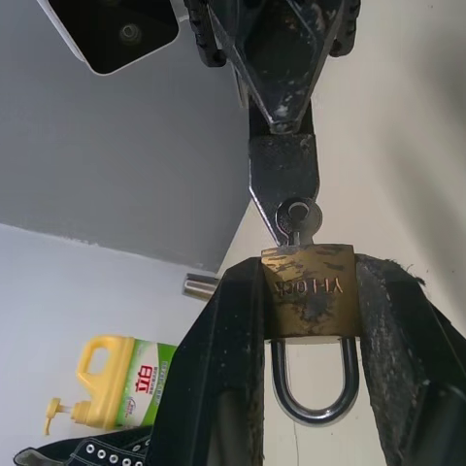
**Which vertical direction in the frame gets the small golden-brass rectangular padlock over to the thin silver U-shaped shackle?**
down

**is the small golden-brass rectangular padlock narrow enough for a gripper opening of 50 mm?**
yes

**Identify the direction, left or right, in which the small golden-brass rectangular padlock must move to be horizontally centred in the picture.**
left

